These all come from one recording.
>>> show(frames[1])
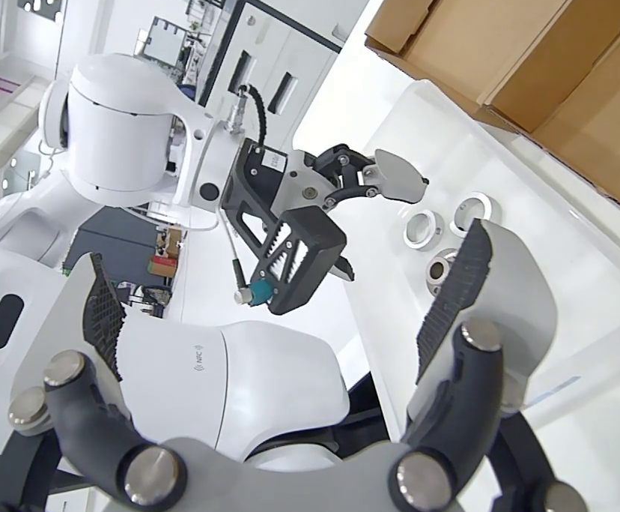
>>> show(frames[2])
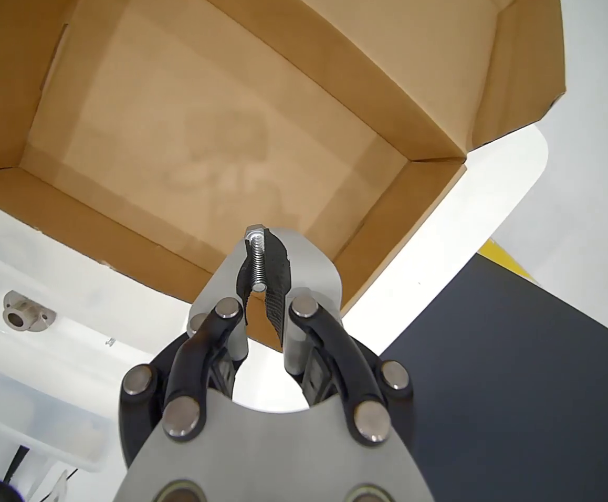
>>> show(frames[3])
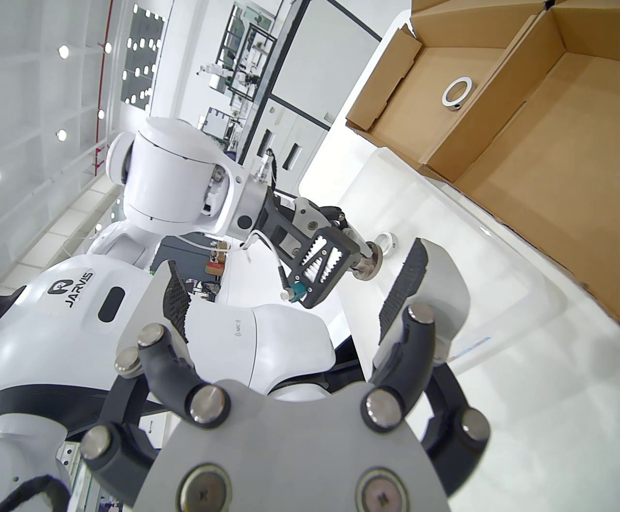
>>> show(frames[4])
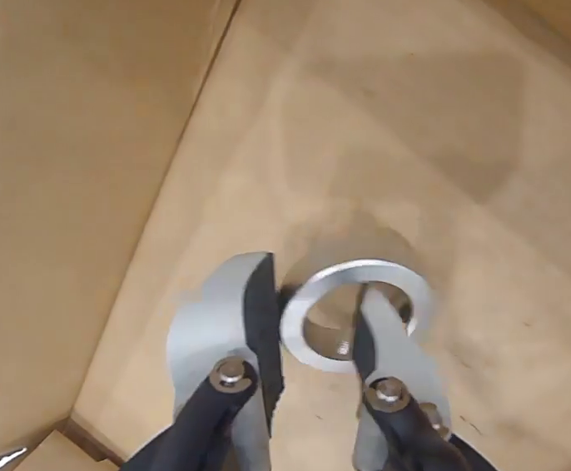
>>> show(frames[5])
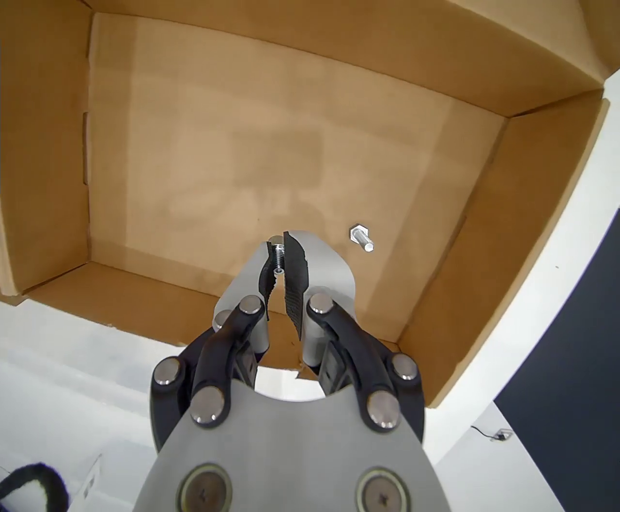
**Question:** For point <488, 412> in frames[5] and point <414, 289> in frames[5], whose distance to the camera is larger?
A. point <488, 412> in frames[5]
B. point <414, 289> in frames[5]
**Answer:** A

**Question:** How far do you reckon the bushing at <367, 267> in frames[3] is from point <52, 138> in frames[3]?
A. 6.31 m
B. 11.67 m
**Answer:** A

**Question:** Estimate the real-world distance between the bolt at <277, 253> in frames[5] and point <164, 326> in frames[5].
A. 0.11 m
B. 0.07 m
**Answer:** A

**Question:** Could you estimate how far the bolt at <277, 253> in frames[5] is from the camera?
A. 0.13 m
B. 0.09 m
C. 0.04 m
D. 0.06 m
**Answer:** A

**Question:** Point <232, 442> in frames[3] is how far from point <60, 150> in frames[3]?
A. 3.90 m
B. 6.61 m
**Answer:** B

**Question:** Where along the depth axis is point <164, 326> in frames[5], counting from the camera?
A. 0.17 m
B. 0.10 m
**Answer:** A

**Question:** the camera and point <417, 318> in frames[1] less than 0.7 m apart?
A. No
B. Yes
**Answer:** B

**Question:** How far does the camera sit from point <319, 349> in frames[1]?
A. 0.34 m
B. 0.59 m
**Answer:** B

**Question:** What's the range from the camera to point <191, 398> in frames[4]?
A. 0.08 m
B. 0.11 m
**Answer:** A

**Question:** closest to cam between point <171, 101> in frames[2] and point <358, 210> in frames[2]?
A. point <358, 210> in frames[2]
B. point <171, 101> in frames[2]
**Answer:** B

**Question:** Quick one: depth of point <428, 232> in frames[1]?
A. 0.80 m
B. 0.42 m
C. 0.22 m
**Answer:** B

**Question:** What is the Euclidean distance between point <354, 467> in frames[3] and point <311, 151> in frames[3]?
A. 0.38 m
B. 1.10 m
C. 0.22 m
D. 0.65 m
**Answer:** B

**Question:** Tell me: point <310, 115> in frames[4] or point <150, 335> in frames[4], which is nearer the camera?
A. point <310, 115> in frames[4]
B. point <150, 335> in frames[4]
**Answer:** A

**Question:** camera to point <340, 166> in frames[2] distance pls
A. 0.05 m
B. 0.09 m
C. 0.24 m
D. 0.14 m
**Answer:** C

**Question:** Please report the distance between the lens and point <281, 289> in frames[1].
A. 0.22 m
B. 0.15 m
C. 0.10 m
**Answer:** A

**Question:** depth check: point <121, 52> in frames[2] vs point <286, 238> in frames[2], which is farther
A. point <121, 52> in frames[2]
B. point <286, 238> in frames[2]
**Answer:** A

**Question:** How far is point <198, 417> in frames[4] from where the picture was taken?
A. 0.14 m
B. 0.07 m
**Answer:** B

